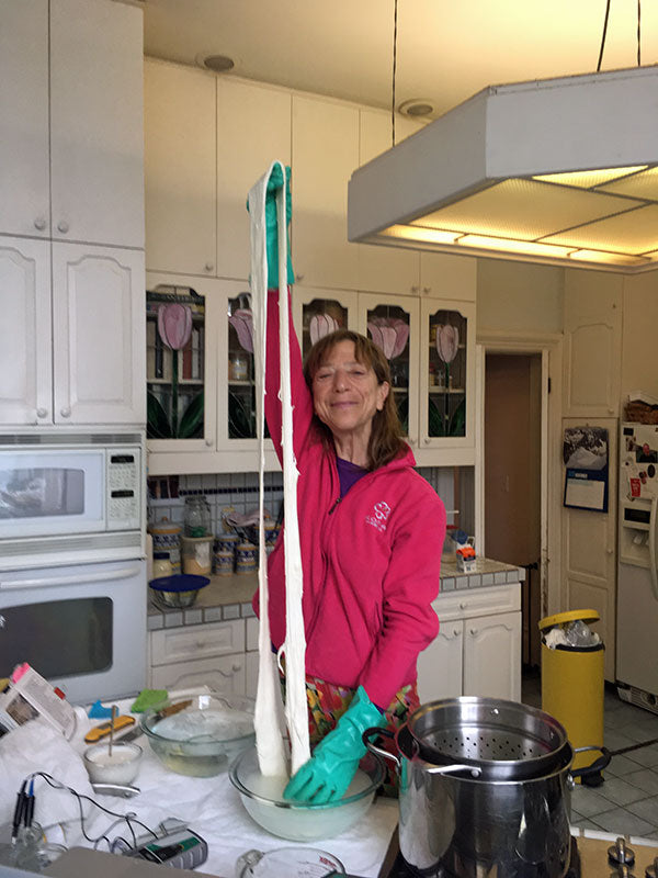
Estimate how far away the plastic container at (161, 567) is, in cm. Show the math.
Edges: (161, 551), (161, 578)
Physical size: about 10.8 cm
Size in the image = 578 - 551 = 27 px
Focal length: about 750 px
Distance = focal length * physical size / size in the image = 750 * 10.8 / 27 = 300.0 cm
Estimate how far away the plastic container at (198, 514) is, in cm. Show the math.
Edges: (197, 495), (197, 538)
Physical size: about 19.0 cm
Size in the image = 538 - 495 = 43 px
Distance = focal length * physical size / size in the image = 750 * 19.0 / 43 = 331.4 cm
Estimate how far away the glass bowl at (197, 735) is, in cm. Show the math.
Edges: (141, 728), (253, 728)
Physical size: about 19.4 cm
Size in the image = 253 - 141 = 112 px
Distance = focal length * physical size / size in the image = 750 * 19.4 / 112 = 129.9 cm
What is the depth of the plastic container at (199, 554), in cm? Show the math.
Edges: (197, 538), (197, 575)
Physical size: about 15.9 cm
Size in the image = 575 - 538 = 37 px
Distance = focal length * physical size / size in the image = 750 * 15.9 / 37 = 322.3 cm
